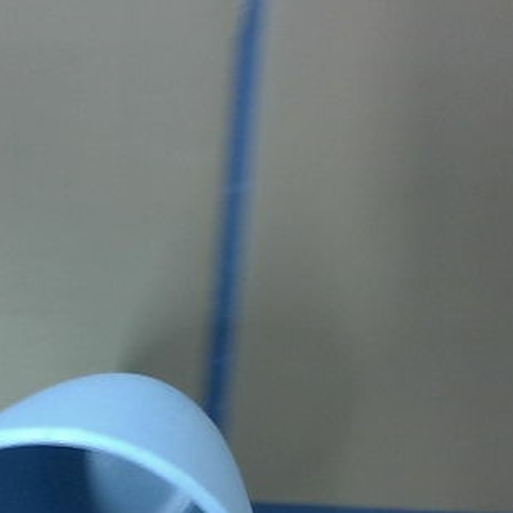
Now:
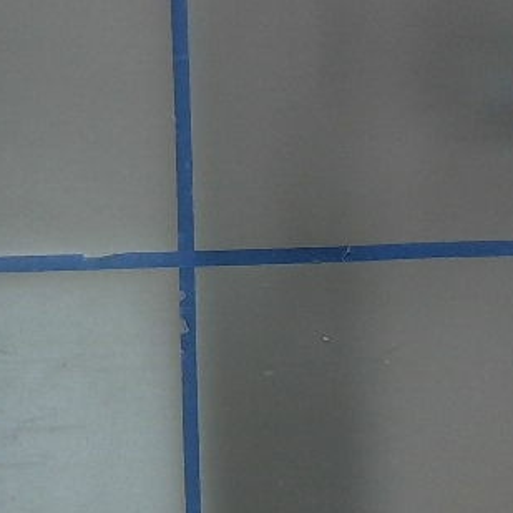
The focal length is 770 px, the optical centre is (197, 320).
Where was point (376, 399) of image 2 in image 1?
out of view
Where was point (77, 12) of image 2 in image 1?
[38, 122]
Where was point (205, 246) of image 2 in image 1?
hidden
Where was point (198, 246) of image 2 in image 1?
hidden
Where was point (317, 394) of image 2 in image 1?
out of view
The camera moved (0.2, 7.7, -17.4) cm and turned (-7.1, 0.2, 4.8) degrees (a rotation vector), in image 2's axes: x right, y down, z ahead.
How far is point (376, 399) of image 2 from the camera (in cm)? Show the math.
Match in image 1: out of view, so can't triangulate
Depth by eye ≈ 49.4 cm
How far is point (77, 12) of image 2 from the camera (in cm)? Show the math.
Match in image 1: (38, 122)
Lens distortion: small
Without the rotation = (38, 122) rotated by (7.1, -0.2, -4.8) degrees = (8, 31)
Parallax in x = 8 - 77 = -69 px
Pixels from centre = 8 - 197 = -189 px
Depth = (focal length · move right - pixels from centre · move ahead) / parallax = (770 · 0.2 - (-189) · (-17.4)) / (-69) = (154 - 3288.6) / (-69) = -3134.6 / (-69) = 45.4 cm
